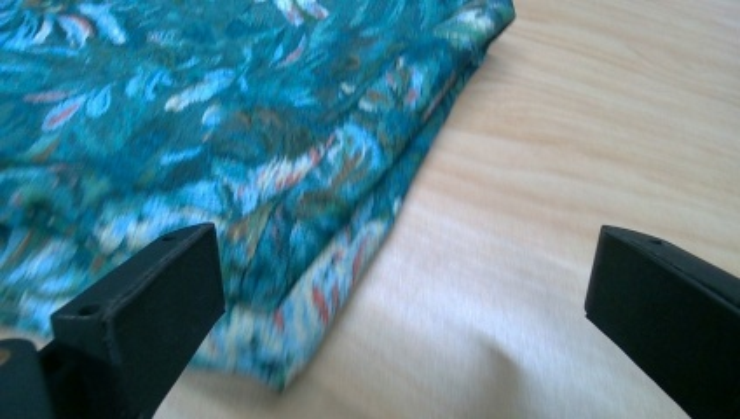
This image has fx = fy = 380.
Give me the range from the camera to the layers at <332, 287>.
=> 11.6 cm
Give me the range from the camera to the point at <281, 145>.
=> 14.6 cm
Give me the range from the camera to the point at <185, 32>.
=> 18.2 cm
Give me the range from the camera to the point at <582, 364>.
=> 11.4 cm
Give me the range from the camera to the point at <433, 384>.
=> 10.9 cm
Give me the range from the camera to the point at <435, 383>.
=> 11.0 cm
